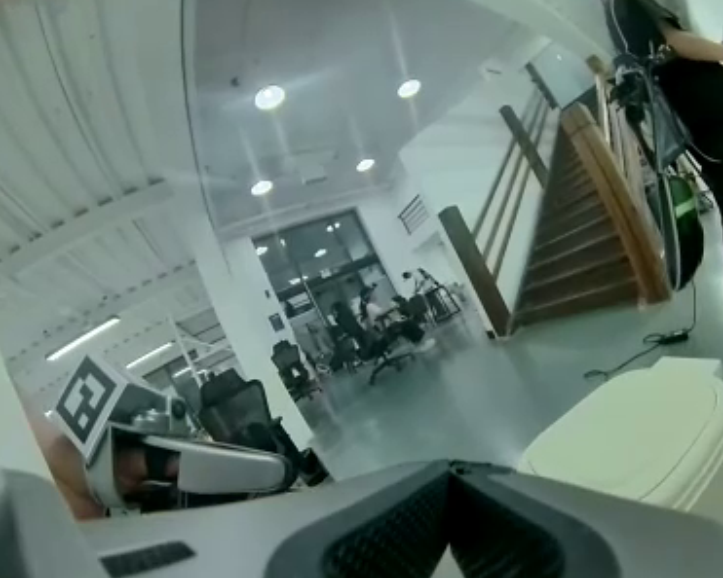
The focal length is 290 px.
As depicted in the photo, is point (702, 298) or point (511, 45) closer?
point (702, 298)

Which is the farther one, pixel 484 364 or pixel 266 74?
pixel 266 74

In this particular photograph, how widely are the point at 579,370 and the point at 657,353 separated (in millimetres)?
398

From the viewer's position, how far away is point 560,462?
0.26 meters

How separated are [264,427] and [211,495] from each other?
82.23 inches

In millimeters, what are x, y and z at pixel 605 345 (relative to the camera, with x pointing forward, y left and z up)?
(1186, -1273, -288)

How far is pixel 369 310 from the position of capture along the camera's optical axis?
398.6 centimetres

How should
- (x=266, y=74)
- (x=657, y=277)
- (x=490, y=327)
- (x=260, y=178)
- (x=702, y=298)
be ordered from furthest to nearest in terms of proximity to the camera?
(x=260, y=178) → (x=266, y=74) → (x=490, y=327) → (x=657, y=277) → (x=702, y=298)

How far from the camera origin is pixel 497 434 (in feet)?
3.63

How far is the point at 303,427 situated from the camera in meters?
2.67

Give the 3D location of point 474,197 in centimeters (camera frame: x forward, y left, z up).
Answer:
(295.1, -116.8, 101.5)

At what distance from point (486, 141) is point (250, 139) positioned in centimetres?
453.4

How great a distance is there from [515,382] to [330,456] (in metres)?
1.44

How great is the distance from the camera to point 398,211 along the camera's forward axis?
6952 millimetres

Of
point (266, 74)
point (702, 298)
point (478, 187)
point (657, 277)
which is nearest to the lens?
point (702, 298)

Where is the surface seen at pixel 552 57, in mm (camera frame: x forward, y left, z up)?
(4676, -3720, 5280)

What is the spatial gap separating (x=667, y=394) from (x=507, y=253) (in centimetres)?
288.9

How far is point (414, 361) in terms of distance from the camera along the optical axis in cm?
376.1

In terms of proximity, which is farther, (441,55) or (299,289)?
(299,289)

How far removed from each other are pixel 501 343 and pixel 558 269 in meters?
0.91

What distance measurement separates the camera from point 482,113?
3.64m

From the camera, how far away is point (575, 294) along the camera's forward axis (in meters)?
1.92

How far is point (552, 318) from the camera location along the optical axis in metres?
2.15
